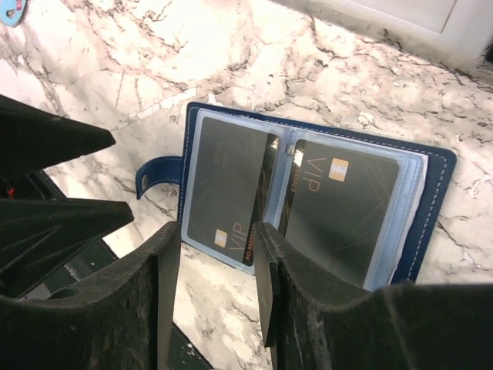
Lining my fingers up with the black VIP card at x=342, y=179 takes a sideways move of 63 mm to the right.
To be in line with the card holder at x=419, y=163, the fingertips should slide 93 mm to the right.
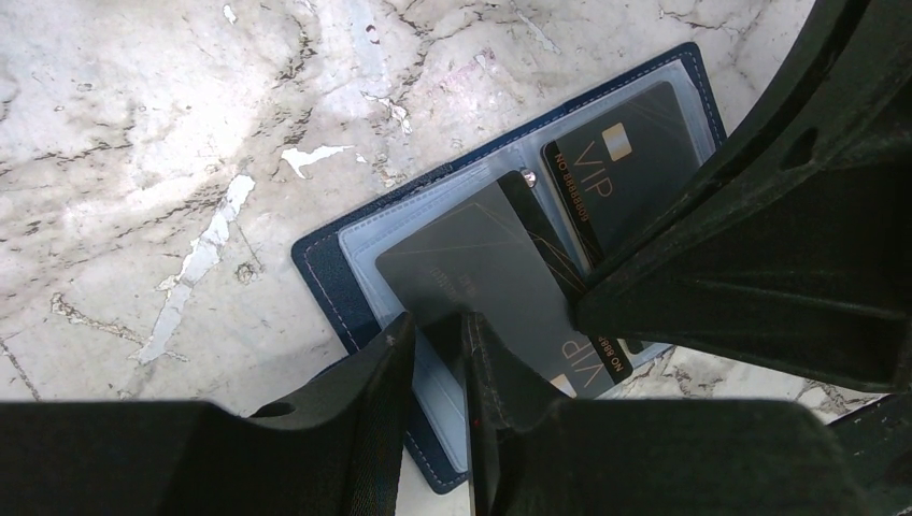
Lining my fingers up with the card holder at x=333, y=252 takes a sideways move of 32 mm to the left.
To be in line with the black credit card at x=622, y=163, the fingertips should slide 65 mm to the right.
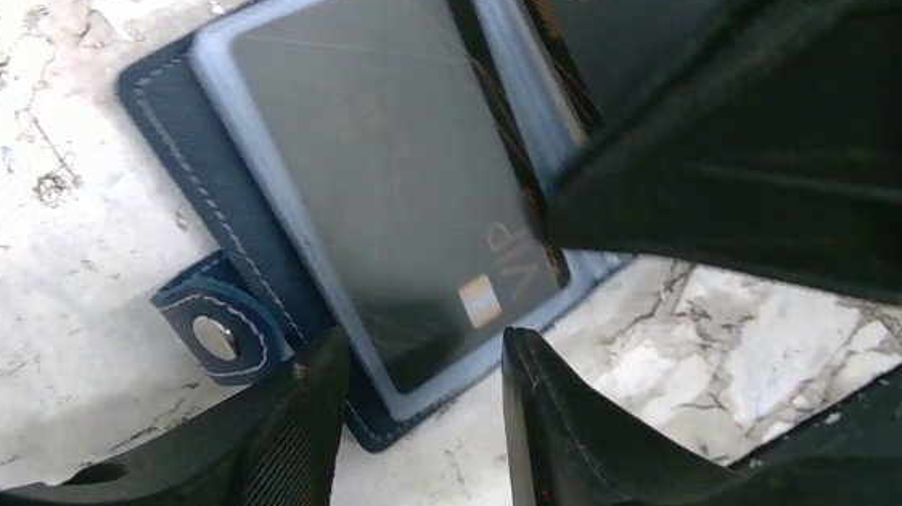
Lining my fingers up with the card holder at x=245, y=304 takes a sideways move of 37 mm to the left.
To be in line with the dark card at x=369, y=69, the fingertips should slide 11 mm to the left.
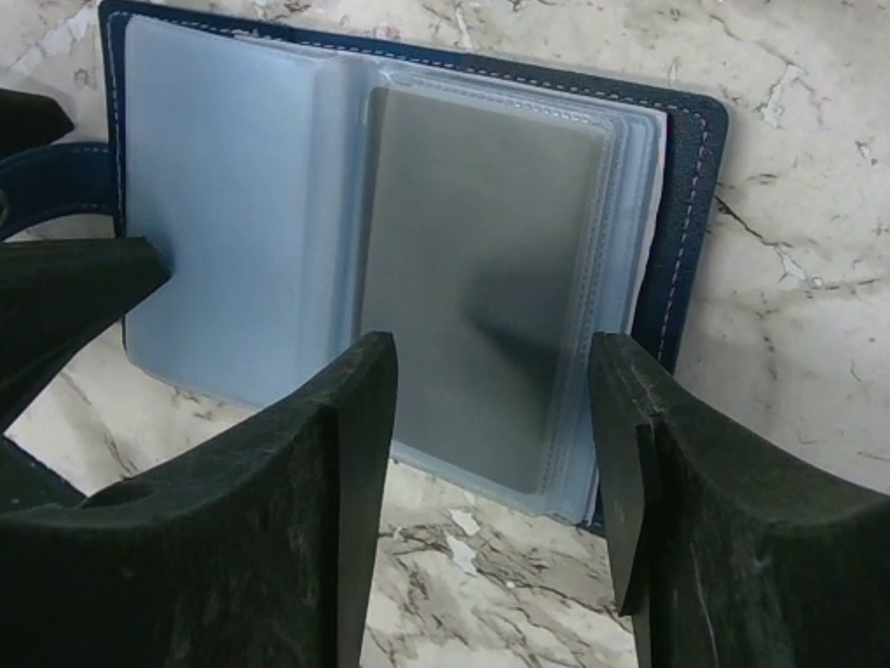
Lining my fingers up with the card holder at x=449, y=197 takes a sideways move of 10 mm to the left.
